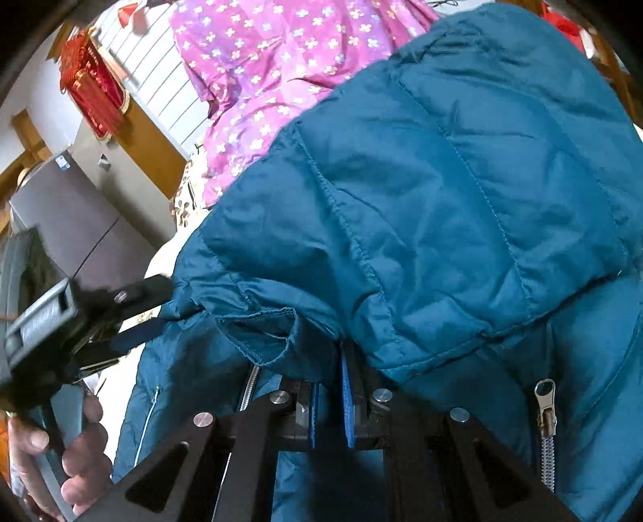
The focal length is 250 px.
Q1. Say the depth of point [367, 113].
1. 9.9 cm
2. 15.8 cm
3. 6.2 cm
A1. 1. 9.9 cm

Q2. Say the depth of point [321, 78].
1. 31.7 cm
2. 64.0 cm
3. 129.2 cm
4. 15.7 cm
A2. 2. 64.0 cm

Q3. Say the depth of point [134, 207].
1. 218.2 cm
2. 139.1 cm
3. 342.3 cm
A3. 2. 139.1 cm

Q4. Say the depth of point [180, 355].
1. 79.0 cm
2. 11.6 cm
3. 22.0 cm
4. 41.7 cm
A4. 3. 22.0 cm

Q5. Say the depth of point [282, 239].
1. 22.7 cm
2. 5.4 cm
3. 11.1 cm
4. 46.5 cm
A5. 3. 11.1 cm

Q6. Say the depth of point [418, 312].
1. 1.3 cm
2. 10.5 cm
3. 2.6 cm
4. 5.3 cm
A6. 2. 10.5 cm

